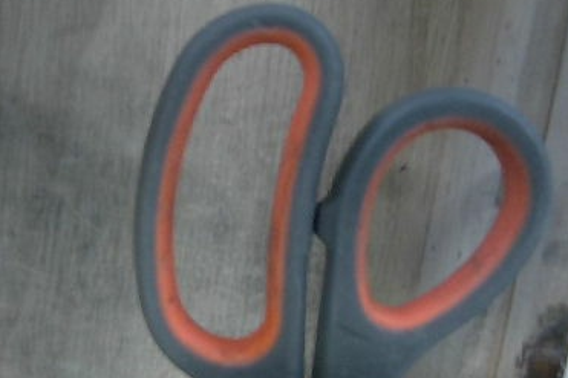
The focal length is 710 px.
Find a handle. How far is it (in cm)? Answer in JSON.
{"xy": [250, 374], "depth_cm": 14.0}
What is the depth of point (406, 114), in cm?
13.8
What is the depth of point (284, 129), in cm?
20.6
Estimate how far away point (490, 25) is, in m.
0.196
